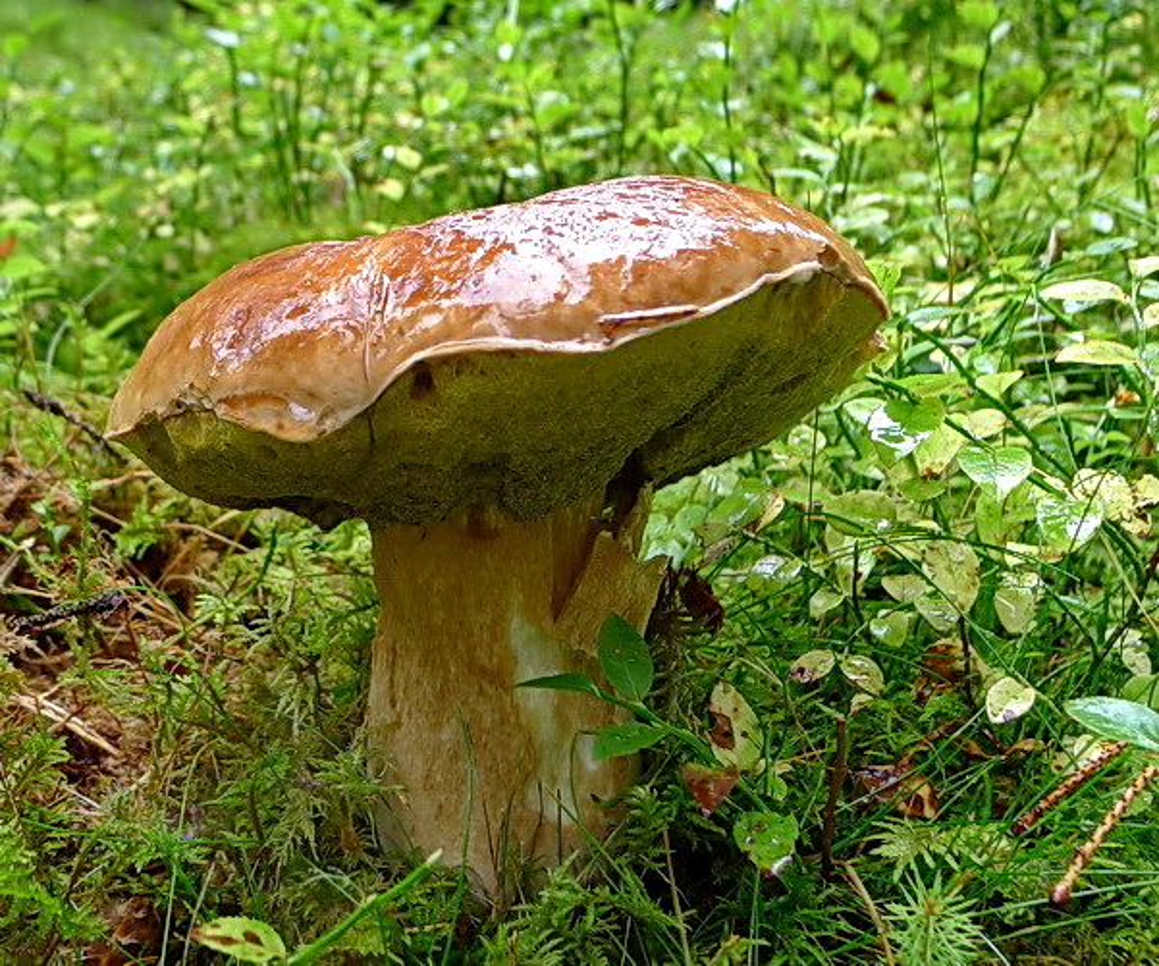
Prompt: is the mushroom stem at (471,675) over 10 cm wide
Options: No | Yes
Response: No

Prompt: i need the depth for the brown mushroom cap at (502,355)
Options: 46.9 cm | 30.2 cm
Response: 30.2 cm

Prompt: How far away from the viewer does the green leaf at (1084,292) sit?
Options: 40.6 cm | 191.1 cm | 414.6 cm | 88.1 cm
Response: 40.6 cm

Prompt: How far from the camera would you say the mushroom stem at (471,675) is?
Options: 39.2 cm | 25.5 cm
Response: 39.2 cm

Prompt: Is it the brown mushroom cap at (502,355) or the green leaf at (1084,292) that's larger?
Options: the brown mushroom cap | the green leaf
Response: the brown mushroom cap

